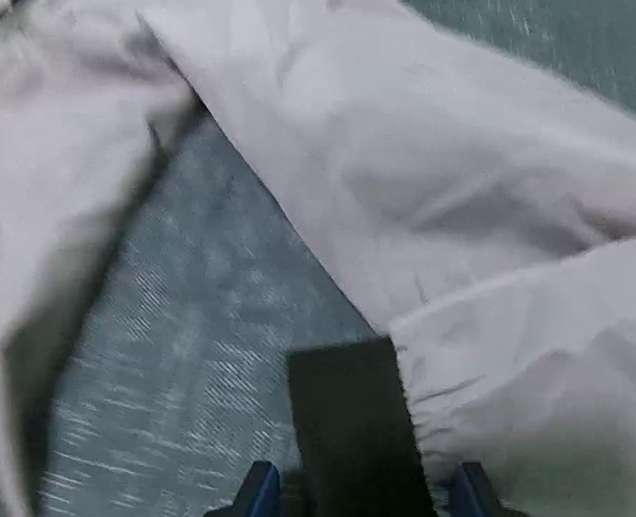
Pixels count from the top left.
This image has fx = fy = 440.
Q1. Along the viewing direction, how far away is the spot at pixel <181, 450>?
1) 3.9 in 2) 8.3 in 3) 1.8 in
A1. 1

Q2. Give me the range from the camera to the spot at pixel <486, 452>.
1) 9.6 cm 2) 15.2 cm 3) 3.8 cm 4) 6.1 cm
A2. 1

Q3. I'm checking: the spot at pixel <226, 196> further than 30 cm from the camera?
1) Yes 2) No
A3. 2

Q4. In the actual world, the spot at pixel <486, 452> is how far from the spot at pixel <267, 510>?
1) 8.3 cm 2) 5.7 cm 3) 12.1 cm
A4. 2

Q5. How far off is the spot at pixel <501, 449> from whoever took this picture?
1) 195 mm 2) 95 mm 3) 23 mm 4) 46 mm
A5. 2

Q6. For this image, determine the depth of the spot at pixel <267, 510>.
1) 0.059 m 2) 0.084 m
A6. 2

